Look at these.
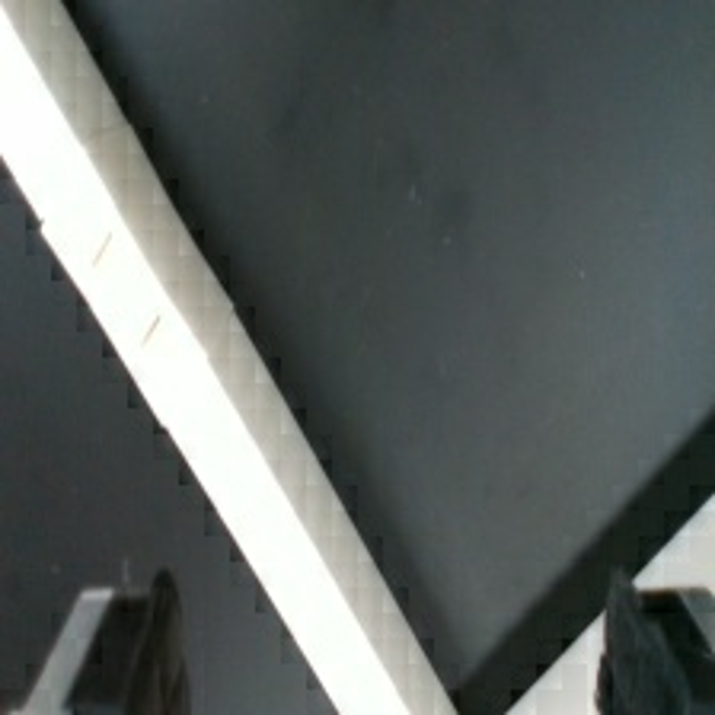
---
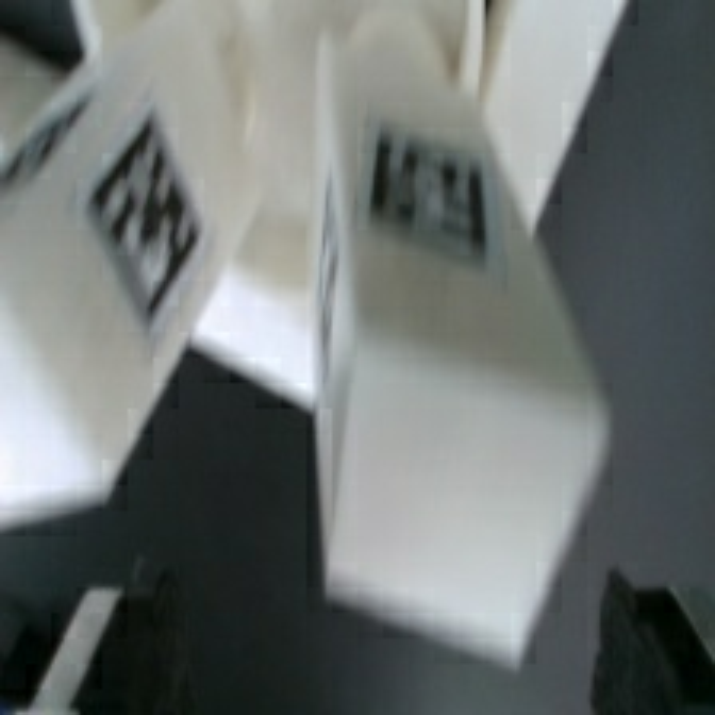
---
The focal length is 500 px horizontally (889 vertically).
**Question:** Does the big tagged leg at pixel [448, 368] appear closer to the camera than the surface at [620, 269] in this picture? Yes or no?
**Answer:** Yes.

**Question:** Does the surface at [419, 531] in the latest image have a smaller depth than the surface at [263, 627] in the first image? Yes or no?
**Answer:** Yes.

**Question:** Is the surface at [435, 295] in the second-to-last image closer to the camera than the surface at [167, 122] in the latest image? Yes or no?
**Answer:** No.

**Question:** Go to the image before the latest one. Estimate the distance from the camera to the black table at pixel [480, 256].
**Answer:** 18.0 centimeters.

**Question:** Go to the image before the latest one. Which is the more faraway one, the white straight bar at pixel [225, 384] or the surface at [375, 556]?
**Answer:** The surface at [375, 556].

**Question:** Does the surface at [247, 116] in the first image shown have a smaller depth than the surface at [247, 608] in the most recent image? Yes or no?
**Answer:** Yes.

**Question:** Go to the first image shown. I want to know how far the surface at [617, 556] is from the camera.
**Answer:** 20.2 centimeters.

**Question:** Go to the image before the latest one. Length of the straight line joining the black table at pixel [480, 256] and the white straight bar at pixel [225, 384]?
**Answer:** 9.2 centimeters.

